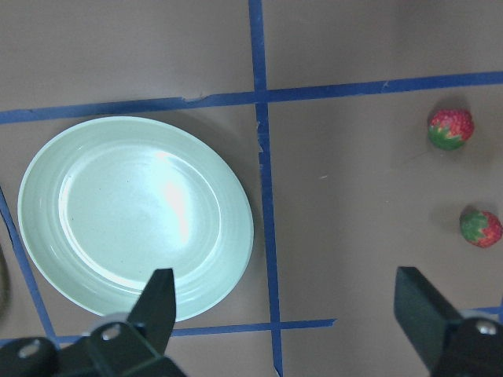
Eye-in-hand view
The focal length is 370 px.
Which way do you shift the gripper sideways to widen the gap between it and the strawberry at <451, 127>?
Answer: left
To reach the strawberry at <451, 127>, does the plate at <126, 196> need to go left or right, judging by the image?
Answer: right
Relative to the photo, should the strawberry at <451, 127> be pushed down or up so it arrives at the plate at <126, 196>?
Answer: down
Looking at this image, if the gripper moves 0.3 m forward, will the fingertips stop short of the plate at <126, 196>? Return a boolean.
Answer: false
